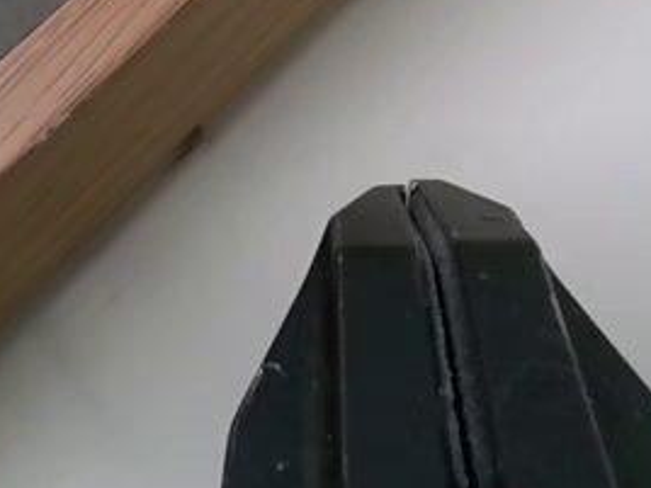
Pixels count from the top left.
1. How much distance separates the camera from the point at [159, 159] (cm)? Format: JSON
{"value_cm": 10.9}
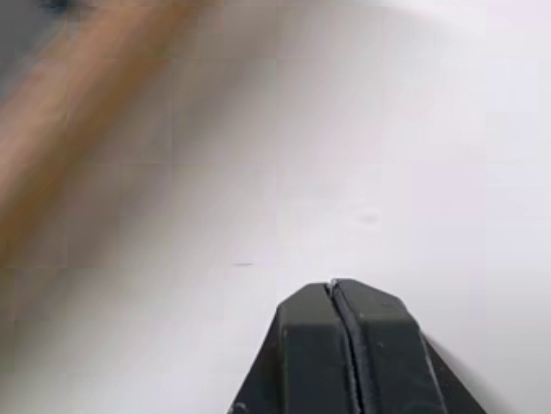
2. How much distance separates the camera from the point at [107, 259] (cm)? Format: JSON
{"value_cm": 11.1}
